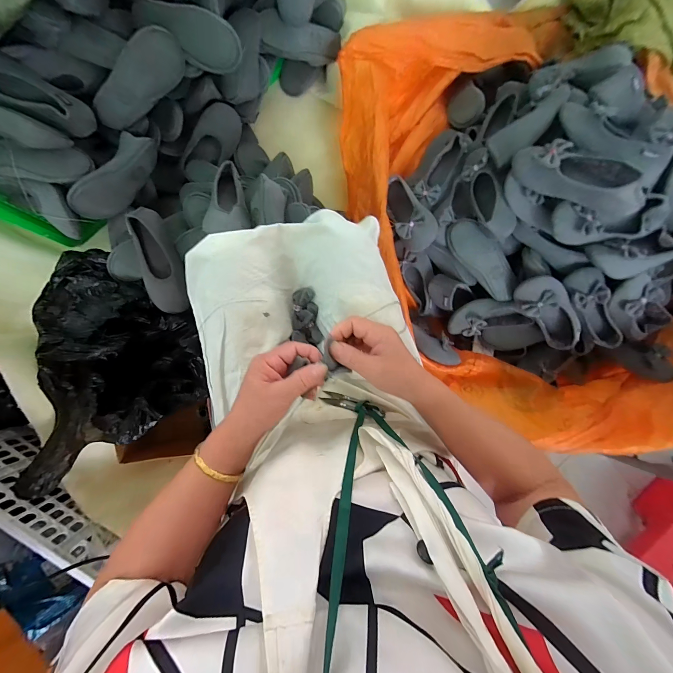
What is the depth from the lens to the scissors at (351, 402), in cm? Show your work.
Opposite edges: (319, 395), (385, 413)
Physical span across the view: about 10.3 cm
Span in the image = sqrt((385 - 319)^2 + (413 - 395)^2) = 68 px
Focal length: about 290 px
Distance from the camera = focal length * physical span / span in the image = 290 * 10.3 / 68 = 43.9 cm
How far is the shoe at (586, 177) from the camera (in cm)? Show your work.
Opposite edges: (519, 151), (642, 207)
Physical span across the view: about 27.1 cm
Span in the image = sqrt((642 - 519)^2 + (207 - 151)^2) = 135 px
Distance from the camera = focal length * physical span / span in the image = 290 * 27.1 / 135 = 58.2 cm
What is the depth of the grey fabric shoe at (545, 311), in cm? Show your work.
Opposite edges: (524, 280), (574, 347)
Physical span across the view: about 21.2 cm
Span in the image = sqrt((574 - 524)^2 + (347 - 280)^2) = 84 px
Distance from the camera = focal length * physical span / span in the image = 290 * 21.2 / 84 = 73.2 cm
